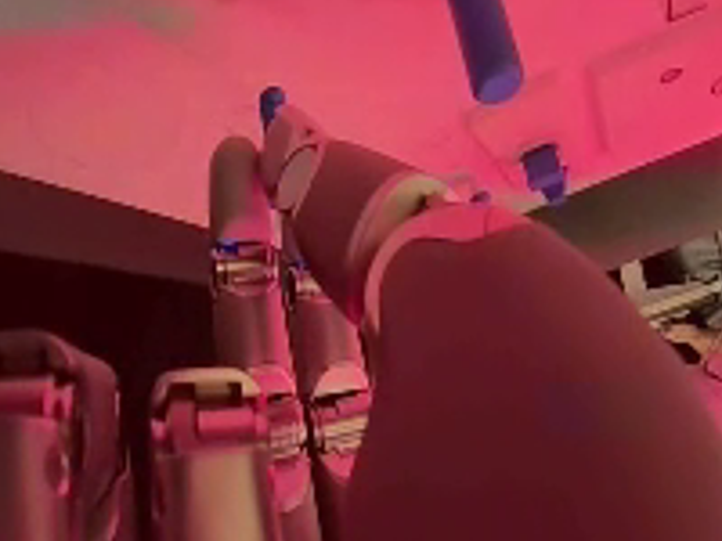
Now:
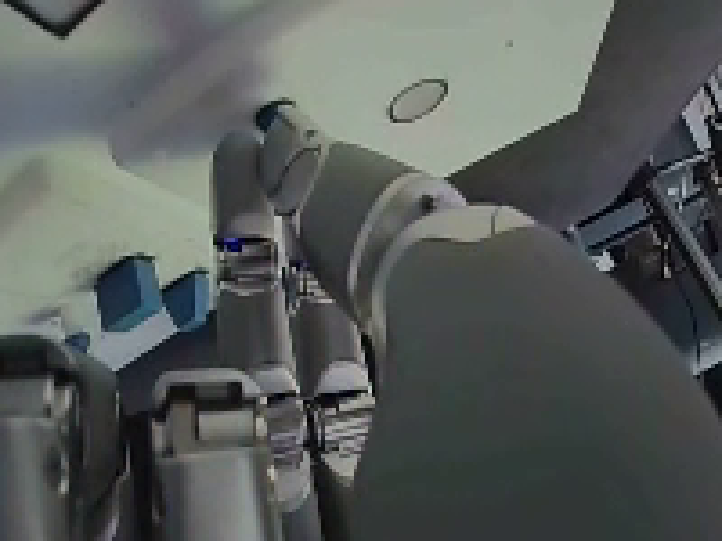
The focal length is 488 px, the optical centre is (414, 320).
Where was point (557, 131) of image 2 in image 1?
out of view
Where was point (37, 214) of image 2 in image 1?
[536, 101]
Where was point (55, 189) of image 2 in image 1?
[553, 90]
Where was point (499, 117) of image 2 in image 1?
out of view
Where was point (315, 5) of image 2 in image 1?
[713, 30]
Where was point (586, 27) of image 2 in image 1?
out of view
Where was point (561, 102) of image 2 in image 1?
out of view
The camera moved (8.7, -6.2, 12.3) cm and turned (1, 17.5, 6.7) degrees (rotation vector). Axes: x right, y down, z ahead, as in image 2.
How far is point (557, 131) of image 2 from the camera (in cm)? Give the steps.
Match in image 1: out of view, so can't triangulate
Depth by eye ≈ 27.8 cm
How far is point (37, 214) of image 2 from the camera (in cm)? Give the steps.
Match in image 1: (536, 101)
Lens distortion: too large to triangulate
Depth by eye ≈ 11.5 cm
